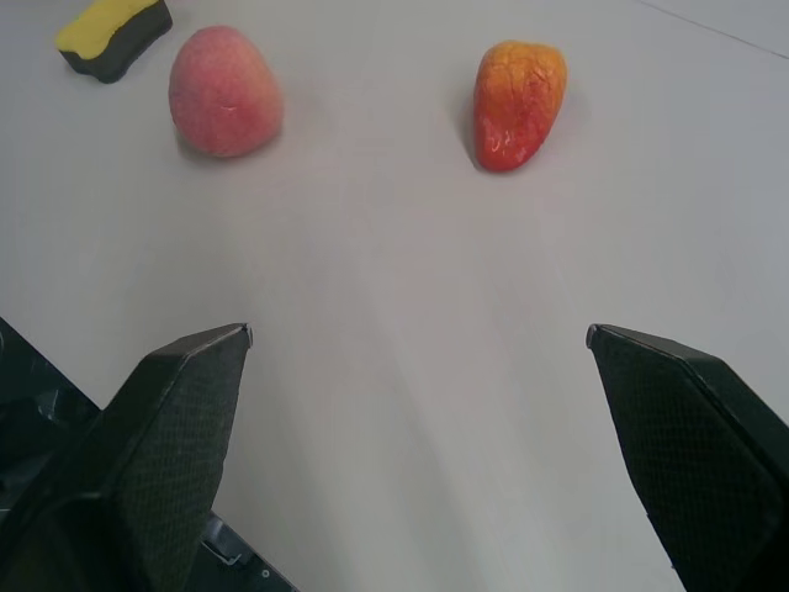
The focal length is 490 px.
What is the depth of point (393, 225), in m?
0.28
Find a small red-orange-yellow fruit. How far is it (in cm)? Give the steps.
Position in the image: (226, 95)
Opposite edges: (174, 120), (266, 66)
Size in pixels = √((266 - 174)² + (120 - 66)²) = 107 px
Physical size ≈ 6.2 cm
Distance from the camera = focal length × physical size / size in pixels = 490 × 6.2 / 107 = 28.4 cm
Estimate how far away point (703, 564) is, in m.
0.07
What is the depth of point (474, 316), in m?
0.25
